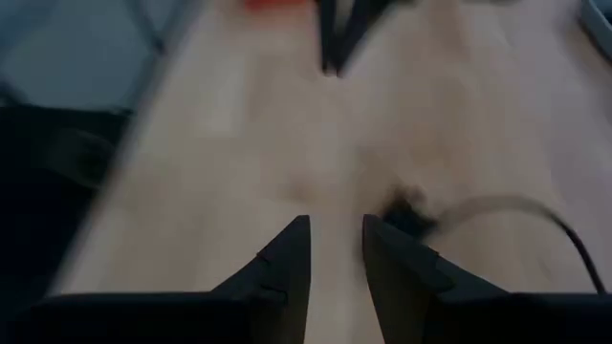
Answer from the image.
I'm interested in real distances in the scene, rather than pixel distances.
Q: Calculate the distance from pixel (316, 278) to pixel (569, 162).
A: 24.8 cm
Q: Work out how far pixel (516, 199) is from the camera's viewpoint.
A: 26.3 cm
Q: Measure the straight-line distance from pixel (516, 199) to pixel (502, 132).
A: 7.2 cm
